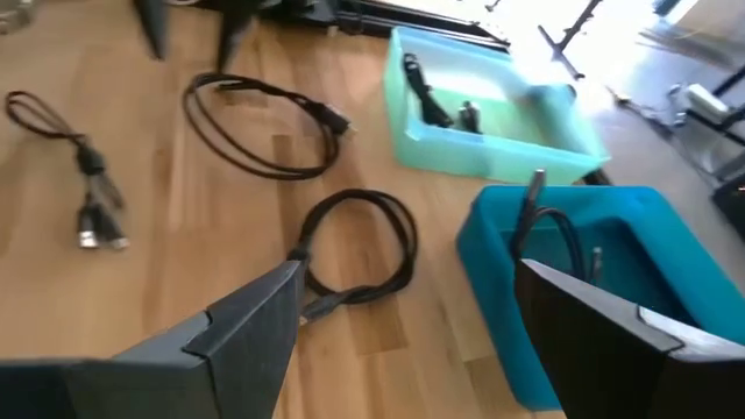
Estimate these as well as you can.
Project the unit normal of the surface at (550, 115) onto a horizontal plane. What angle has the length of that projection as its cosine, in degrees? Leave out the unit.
13
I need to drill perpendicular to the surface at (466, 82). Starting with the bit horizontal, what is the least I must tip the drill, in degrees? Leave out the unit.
32
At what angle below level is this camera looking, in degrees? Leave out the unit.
50
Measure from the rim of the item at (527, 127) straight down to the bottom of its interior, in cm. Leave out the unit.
6
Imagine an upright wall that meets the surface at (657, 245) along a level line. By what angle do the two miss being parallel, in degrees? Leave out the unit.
4
